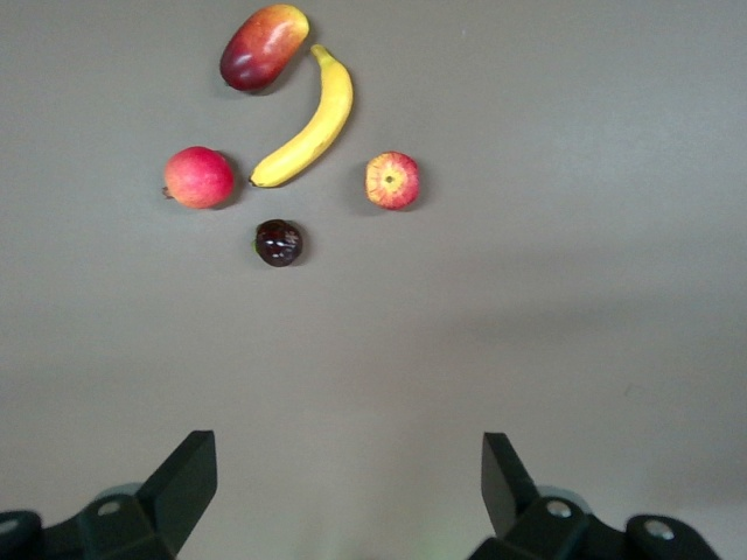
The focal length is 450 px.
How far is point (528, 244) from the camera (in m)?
0.601
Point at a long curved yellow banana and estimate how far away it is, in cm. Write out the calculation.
Pixel: (294, 156)
Edges: (282, 183), (339, 62)
Size in pixels = √((339 − 282)² + (183 − 62)²) = 134 px
Physical size ≈ 16.4 cm
Distance from the camera = focal length × physical size / size in pixels = 450 × 16.4 / 134 = 55.1 cm
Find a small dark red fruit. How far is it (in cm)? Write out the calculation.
Pixel: (278, 242)
Edges: (255, 243), (302, 243)
Size in pixels = 302 − 255 = 47 px
Physical size ≈ 5.9 cm
Distance from the camera = focal length × physical size / size in pixels = 450 × 5.9 / 47 = 56.5 cm
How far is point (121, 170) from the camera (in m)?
0.601
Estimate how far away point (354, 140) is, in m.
0.588
